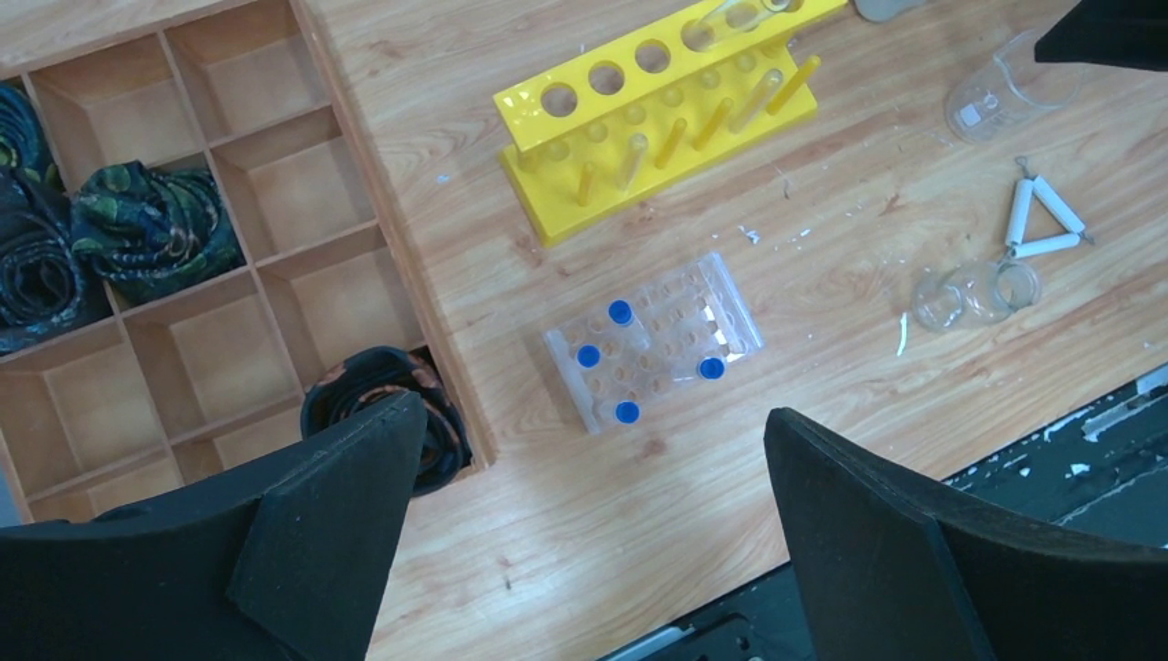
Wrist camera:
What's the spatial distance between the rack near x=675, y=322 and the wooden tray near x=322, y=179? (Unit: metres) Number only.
0.270
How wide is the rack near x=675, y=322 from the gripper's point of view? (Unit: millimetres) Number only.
72
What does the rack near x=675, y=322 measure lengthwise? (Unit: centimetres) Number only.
13.4
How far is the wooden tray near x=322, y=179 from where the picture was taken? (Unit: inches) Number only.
16.5
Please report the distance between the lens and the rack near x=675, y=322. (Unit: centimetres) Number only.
42.3
